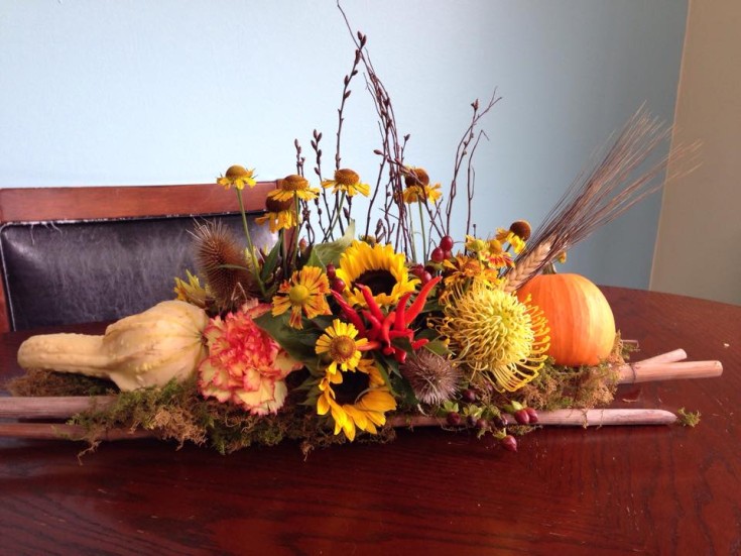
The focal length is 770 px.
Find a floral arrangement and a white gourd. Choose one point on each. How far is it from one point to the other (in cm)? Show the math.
Floral arrangement: at (383, 306), depth ~ 62.5 cm
White gourd: at (127, 347), depth ~ 61.6 cm
Offset in the image plane ~ 20.8 cm
Depth offset = 62.5 - 61.6 = 0.9 cm
Total distance = sqrt(offset in the image plane**2 + depth offset**2) = sqrt(20.8**2 + 0.9**2) = 20.8 cm
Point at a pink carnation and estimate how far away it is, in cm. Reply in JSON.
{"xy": [245, 362], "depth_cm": 59.9}
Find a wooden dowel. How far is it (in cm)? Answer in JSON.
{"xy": [562, 419], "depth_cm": 65.1}
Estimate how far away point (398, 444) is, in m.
0.625
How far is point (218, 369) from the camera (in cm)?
60.1
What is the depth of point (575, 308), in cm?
69.7
